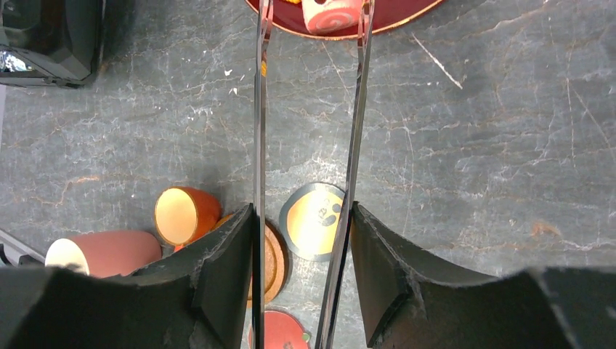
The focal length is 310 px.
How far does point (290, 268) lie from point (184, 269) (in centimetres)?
28.4

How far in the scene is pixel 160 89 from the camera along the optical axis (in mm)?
420

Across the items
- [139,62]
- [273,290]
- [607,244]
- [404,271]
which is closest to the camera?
[404,271]

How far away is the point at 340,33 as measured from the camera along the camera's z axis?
1.022 ft

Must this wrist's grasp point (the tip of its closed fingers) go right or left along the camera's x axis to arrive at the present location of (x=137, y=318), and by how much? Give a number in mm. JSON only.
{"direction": "left", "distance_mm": 25}

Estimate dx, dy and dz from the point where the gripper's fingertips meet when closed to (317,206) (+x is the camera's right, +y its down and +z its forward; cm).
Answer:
(1.4, 1.5, 18.1)

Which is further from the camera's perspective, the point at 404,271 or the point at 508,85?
the point at 508,85

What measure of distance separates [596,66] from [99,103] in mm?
583

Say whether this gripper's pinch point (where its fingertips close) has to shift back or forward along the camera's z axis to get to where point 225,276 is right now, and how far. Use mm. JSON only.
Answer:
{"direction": "back", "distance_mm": 61}

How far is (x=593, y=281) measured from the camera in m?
0.033

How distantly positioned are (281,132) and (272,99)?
3.9 cm

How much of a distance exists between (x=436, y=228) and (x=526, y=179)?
0.083 metres

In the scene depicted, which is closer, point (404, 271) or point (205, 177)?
point (404, 271)

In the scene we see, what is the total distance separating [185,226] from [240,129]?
4.90 inches

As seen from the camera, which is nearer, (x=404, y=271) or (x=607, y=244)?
(x=404, y=271)

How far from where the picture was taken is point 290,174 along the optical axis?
344 millimetres

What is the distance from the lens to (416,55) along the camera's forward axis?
11.37 inches

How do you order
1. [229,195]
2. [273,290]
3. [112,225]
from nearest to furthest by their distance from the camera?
[273,290] → [229,195] → [112,225]

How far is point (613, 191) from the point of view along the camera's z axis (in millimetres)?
235

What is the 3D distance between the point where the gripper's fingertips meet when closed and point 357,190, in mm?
173

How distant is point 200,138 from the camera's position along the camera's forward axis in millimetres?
393

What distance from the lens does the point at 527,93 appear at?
0.838 ft

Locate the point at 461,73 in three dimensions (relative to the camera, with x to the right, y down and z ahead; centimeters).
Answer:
(13.6, -8.9, 27.4)

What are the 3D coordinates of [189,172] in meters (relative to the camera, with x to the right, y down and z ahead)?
(-0.150, -0.004, 0.402)

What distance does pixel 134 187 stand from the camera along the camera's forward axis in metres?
0.444

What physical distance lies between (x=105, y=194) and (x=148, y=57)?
0.213 meters

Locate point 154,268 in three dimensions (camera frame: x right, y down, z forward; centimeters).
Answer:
(-3.7, 2.3, 7.6)
